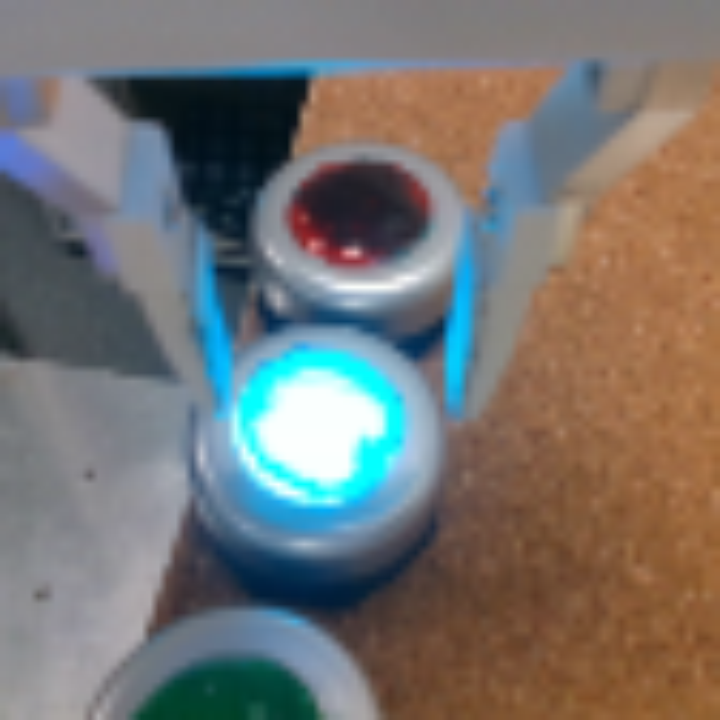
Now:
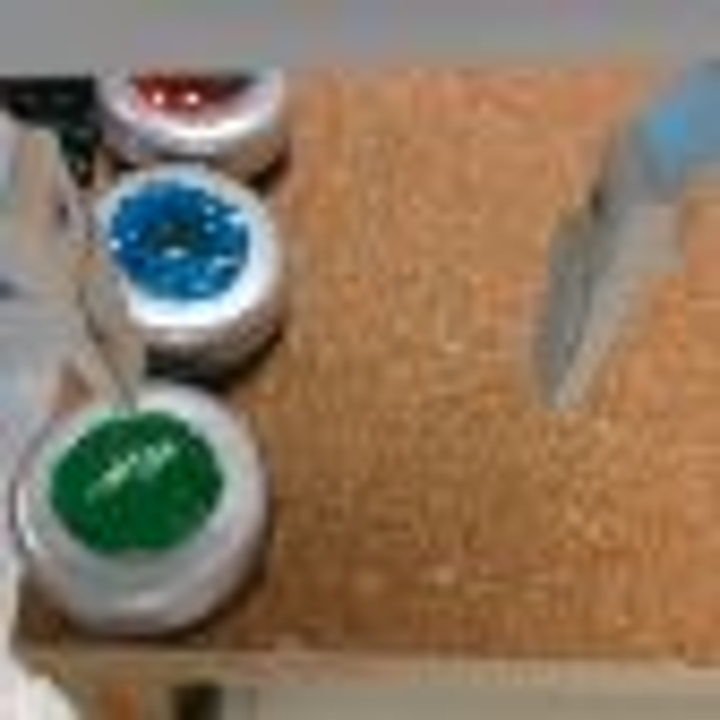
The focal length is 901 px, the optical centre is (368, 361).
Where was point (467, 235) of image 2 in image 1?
[672, 423]
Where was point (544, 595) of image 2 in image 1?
out of view
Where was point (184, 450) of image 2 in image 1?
[293, 719]
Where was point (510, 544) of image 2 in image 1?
out of view
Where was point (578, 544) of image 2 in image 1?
out of view
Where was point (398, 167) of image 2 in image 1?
[590, 329]
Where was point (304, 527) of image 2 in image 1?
out of view
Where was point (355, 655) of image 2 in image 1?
out of view
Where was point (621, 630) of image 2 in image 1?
out of view
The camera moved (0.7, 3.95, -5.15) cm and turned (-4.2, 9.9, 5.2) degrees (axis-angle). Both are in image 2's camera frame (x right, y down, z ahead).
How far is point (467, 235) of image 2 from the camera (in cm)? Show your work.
Same point in image 1: (672, 423)
Lens distortion: small
Corrected for the turn = (672, 423) rotated by (4.2, -9.9, -5.2) degrees = (508, 336)
Disparity in y = 336 - 235 = 101 px
Pixels from centre = 336 - 361 = -25 px
Depth = (focal length × move down - pixels from centre × move ahead) / disparity = (901 × 3.95 - (-25) × (-5.15)) / 101 = (3558.95 - 128.75) / 101 = 3430.2 / 101 = 34.0 cm
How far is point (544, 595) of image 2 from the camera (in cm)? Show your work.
Same point in image 1: out of view, so can't triangulate
Depth ≈ 27.5 cm
